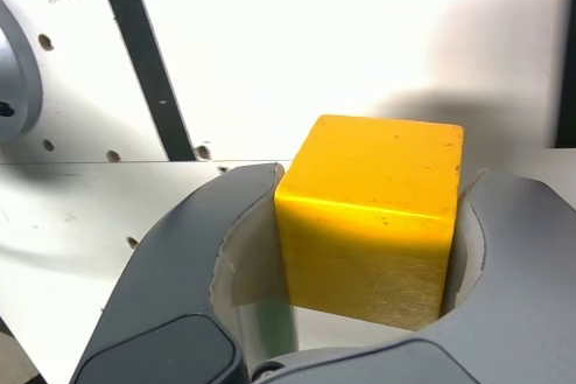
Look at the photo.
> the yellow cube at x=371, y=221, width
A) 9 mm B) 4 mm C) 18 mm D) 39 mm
D
